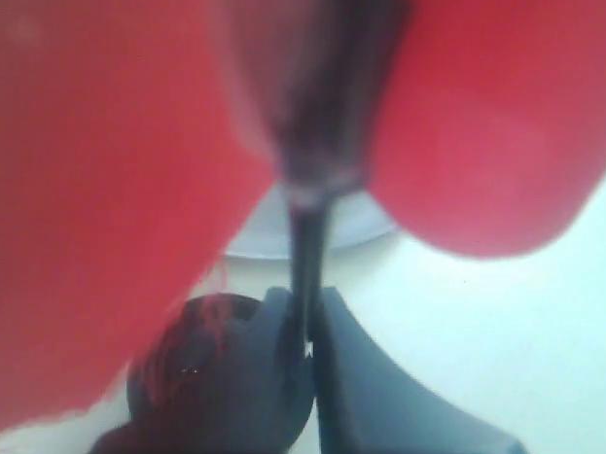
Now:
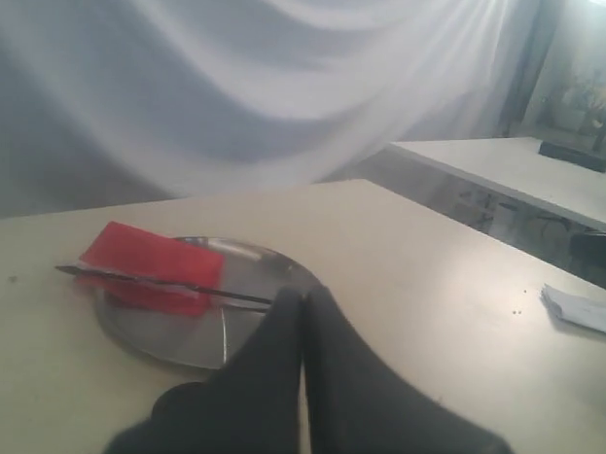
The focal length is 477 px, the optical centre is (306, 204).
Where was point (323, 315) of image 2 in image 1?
on the gripper
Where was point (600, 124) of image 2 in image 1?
out of view
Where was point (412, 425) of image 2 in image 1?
on the gripper
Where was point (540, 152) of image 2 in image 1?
out of view
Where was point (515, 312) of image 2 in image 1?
out of view
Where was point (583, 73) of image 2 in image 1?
out of view
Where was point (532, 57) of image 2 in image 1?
out of view
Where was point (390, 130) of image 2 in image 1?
out of view
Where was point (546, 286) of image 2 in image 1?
out of view
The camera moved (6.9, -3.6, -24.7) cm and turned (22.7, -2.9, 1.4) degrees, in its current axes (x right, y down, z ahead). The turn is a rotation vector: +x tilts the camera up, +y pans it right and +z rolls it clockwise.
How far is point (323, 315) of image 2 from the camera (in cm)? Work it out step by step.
Match in image 1: it moves with the camera, so can't triangulate
Depth by eye: about 9.7 cm
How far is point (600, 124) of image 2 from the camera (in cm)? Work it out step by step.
Match in image 1: out of view, so can't triangulate
Depth by eye: about 282.8 cm
